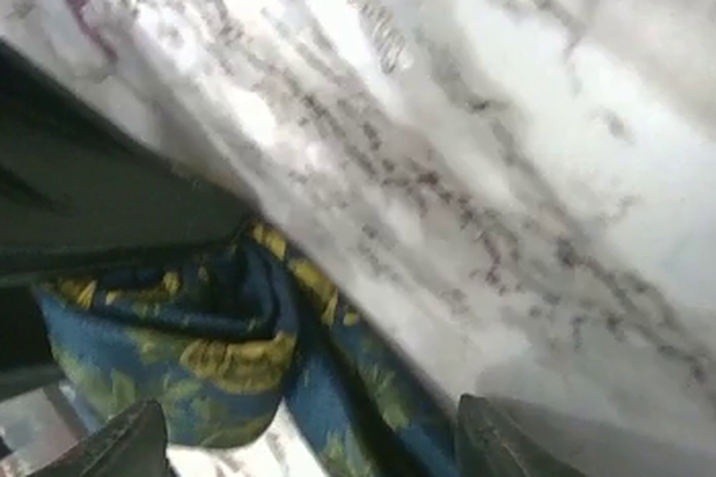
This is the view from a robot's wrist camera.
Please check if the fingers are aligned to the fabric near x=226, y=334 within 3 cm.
yes
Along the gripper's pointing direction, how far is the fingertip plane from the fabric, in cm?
2.1
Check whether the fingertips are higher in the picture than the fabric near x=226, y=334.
no
